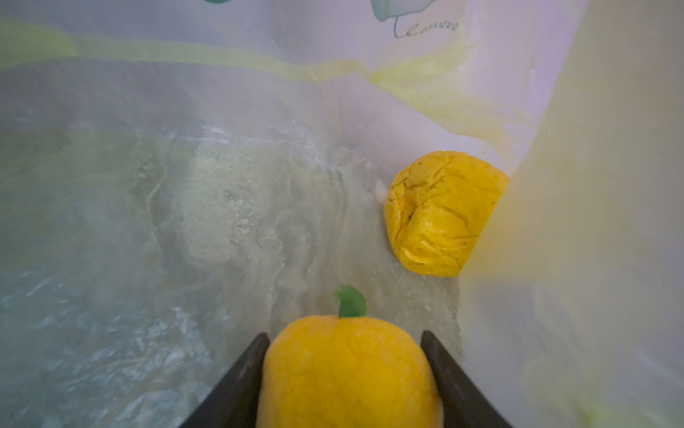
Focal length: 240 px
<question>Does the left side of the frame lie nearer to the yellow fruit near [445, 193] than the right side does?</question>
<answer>no</answer>
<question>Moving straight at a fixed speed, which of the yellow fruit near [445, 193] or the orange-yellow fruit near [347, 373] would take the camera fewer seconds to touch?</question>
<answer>the orange-yellow fruit</answer>
